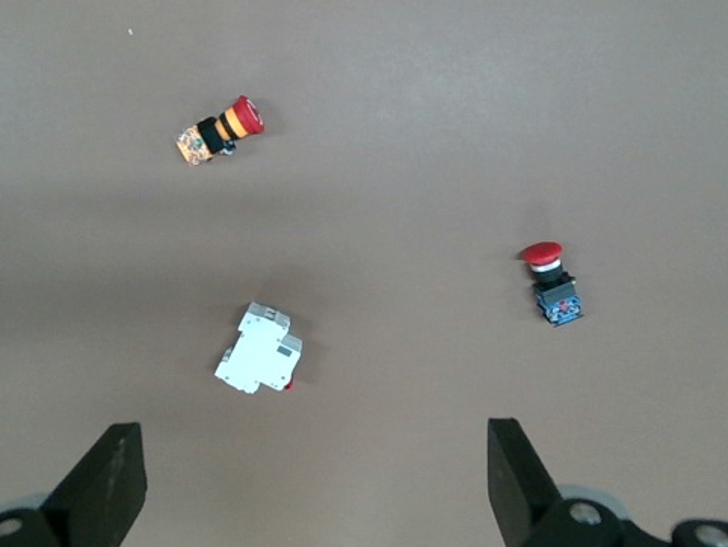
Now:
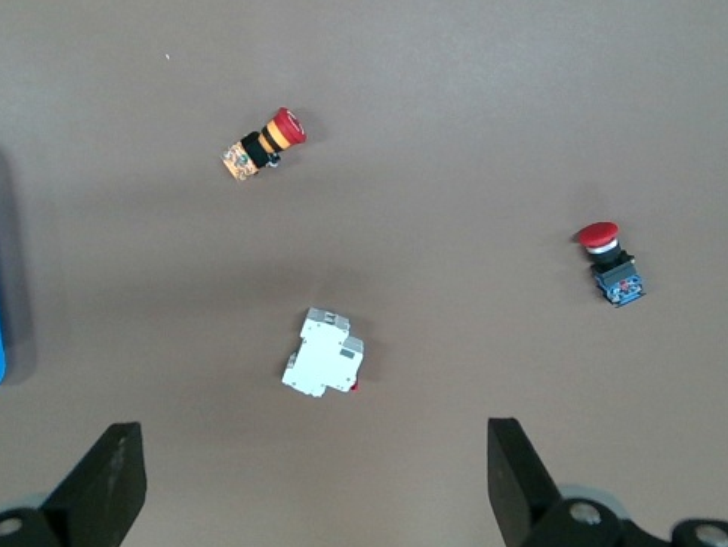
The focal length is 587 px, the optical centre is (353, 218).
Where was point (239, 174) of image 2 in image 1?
[192, 158]
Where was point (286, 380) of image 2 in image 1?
[219, 373]
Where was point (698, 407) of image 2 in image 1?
[624, 431]
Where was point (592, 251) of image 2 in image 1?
[536, 269]
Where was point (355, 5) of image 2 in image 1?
[326, 2]
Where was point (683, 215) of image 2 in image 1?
[624, 242]
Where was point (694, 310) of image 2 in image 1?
[627, 336]
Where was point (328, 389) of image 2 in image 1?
[262, 386]
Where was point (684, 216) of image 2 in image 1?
[625, 244]
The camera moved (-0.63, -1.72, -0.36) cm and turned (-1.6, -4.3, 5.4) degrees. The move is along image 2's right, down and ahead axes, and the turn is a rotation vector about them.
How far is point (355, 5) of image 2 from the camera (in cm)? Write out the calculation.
Same point in image 1: (326, 2)
Lens distortion: small
Corrected for the turn = (326, 2) rotated by (1.6, 4.3, -5.4) degrees = (349, -15)
Parallax in y = -15 - 5 = -20 px
Pixels from centre = -15 - 218 = -233 px
Depth = (focal length * move down - pixels from centre * move ahead) / parallax = (587 * (-1.72) - (-233) * (-0.36)) / (-20) = (-1009.64 - 83.88) / (-20) = -1093.52 / (-20) = 54.7 cm
